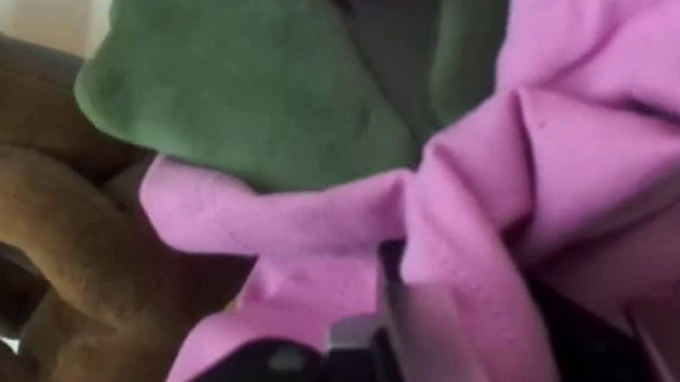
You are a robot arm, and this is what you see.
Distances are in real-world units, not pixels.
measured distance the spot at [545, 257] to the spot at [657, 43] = 37 mm
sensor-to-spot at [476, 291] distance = 126 mm
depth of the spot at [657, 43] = 126 mm
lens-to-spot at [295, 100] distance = 179 mm
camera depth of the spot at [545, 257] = 141 mm
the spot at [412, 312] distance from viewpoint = 121 mm
